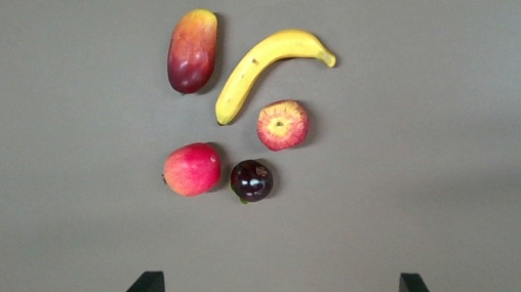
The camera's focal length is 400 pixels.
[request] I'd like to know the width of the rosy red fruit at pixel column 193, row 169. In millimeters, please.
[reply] Best guess: 81 mm.
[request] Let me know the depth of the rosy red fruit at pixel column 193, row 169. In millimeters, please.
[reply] 547 mm.
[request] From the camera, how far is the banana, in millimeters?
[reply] The camera is 544 mm from the banana.
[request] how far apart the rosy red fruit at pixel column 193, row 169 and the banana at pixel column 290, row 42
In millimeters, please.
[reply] About 220 mm apart.
